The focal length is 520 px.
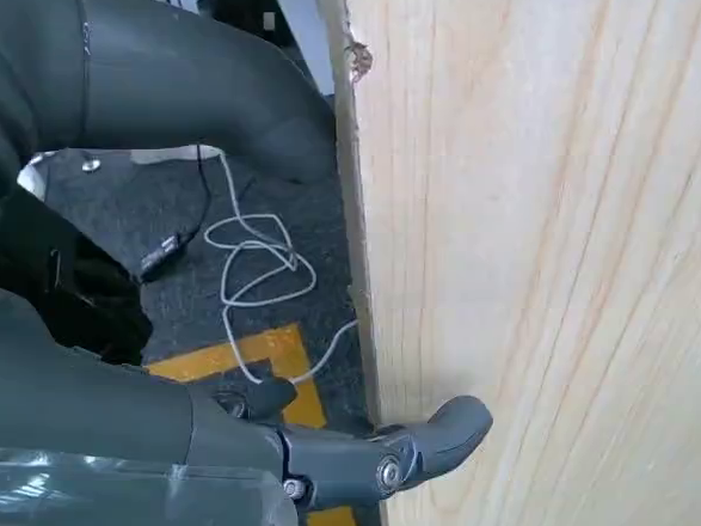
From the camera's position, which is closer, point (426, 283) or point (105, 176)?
point (426, 283)

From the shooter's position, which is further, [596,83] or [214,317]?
[214,317]

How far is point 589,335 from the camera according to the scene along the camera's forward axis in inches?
6.82

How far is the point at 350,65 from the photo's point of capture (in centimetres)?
8.9

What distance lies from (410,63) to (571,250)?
77 millimetres

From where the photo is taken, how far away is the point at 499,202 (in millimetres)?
121

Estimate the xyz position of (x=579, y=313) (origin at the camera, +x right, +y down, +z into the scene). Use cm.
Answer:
(7.3, 1.6, 16.3)

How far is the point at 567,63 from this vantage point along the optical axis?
4.06 inches

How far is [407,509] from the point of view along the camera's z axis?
217 millimetres

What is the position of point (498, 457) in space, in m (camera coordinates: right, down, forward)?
(0.061, 0.081, 0.212)

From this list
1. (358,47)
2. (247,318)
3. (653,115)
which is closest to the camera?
(358,47)

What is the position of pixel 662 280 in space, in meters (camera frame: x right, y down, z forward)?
(0.101, 0.006, 0.166)

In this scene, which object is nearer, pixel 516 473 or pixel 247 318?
pixel 516 473

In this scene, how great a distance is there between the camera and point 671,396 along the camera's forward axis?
0.230 metres

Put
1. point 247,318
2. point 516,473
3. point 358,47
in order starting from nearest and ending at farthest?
point 358,47, point 516,473, point 247,318

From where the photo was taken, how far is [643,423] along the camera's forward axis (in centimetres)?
24.0

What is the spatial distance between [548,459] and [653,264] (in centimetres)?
11.5

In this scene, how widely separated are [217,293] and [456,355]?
2.838 ft

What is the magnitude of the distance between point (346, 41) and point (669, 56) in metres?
0.073

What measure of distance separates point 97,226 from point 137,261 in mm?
159

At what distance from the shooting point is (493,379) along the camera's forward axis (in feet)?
0.560

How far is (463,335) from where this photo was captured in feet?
0.491

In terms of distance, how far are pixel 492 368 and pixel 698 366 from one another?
0.381ft
